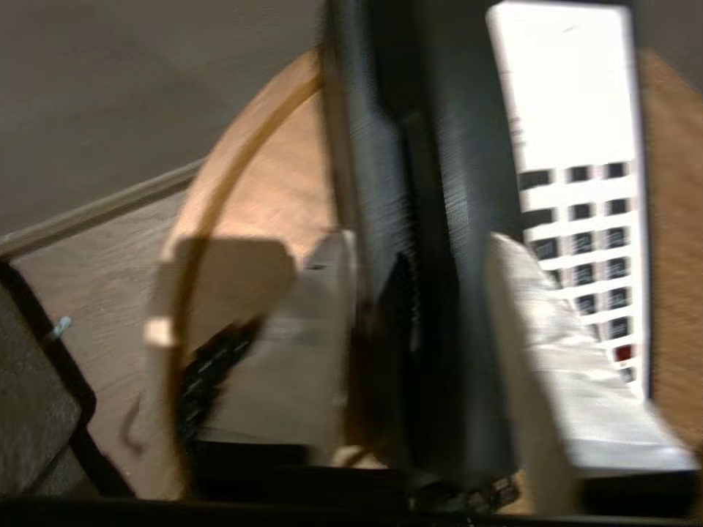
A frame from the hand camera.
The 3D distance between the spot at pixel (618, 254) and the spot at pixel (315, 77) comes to 17 centimetres.
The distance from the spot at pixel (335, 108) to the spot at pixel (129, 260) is 68 centimetres.
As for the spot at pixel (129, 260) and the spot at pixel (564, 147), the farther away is the spot at pixel (129, 260).
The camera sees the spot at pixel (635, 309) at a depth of 23 centimetres.
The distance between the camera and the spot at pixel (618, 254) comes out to 23 centimetres.
